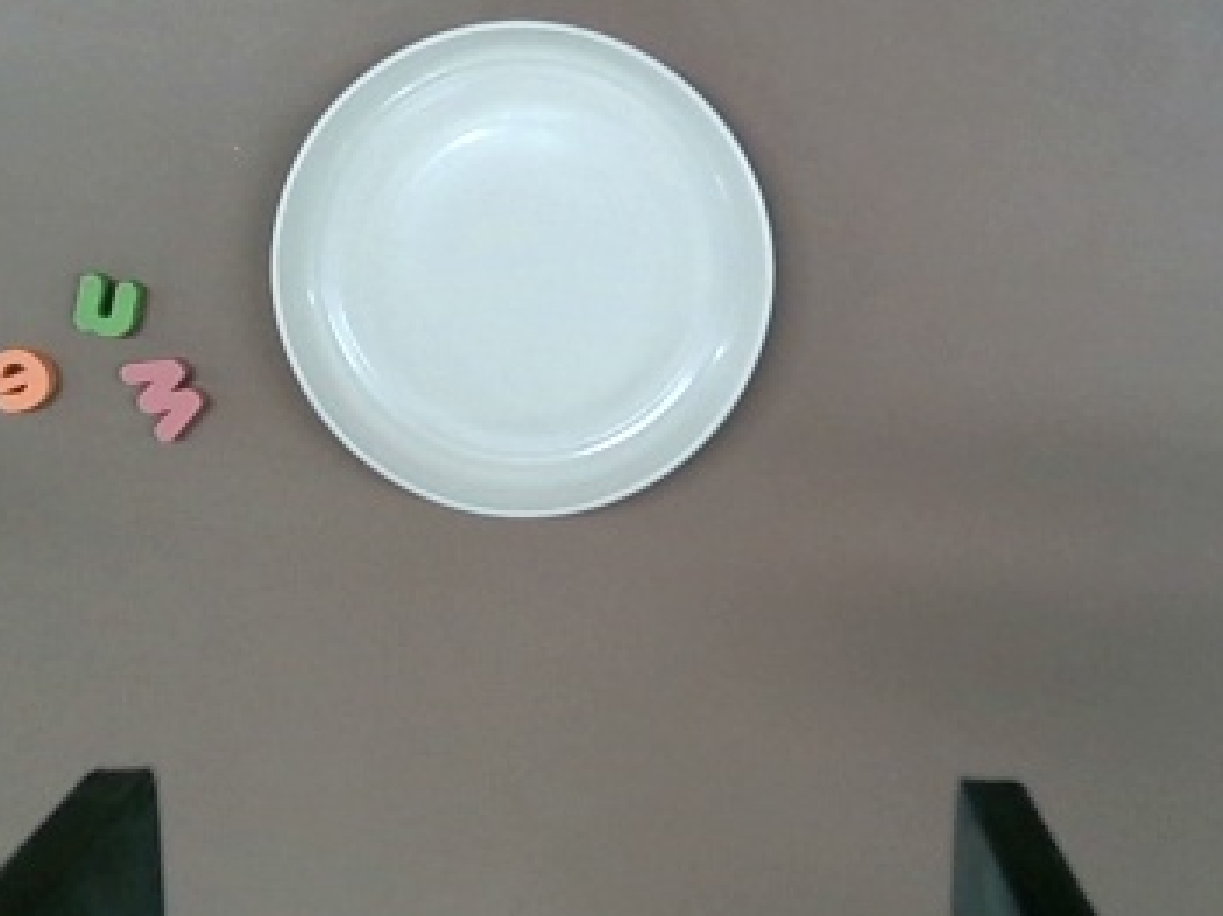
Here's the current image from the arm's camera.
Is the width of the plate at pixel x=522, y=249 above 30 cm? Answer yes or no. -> no
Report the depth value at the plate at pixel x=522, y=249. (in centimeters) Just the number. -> 55.3
